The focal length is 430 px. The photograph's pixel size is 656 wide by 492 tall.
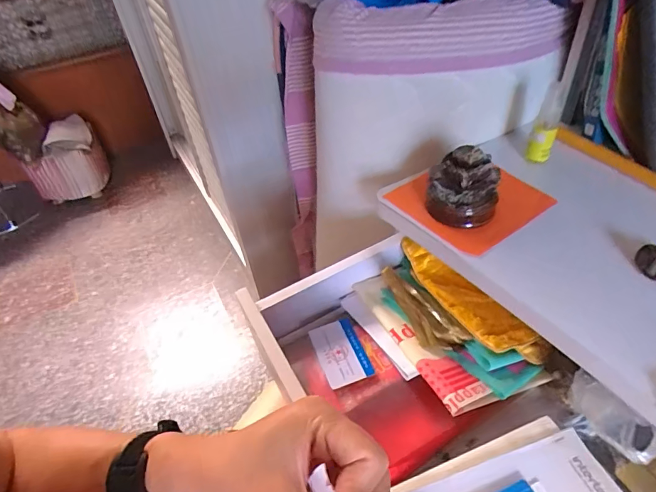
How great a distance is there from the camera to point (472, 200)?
512mm

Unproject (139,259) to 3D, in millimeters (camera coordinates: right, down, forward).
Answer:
(-718, 50, 1649)

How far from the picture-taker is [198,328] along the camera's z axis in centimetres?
139.3

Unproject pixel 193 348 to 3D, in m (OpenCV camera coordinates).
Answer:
(-0.416, 0.317, 1.339)

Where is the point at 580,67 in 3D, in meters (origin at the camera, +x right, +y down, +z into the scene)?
(0.333, -0.236, 0.573)

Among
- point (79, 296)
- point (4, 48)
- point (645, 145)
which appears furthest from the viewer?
point (4, 48)

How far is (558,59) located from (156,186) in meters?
1.75

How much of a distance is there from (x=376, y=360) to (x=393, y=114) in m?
0.34

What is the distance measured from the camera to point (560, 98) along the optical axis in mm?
522

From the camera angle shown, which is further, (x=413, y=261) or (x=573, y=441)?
(x=413, y=261)

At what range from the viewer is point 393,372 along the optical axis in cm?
50.0

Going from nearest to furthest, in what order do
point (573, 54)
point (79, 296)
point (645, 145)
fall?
point (645, 145) → point (573, 54) → point (79, 296)

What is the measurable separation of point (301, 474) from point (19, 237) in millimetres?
2018

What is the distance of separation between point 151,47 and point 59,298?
97.7 centimetres

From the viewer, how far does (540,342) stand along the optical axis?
0.48m

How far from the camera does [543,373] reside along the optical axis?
48.5 centimetres

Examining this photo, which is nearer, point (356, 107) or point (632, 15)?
point (632, 15)

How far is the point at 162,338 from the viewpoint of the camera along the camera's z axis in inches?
54.25

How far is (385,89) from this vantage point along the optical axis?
0.58 meters

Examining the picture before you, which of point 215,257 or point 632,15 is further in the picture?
point 215,257

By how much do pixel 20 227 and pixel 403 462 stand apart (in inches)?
75.67

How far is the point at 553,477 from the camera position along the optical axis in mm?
377

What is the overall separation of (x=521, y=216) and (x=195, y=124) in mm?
1113
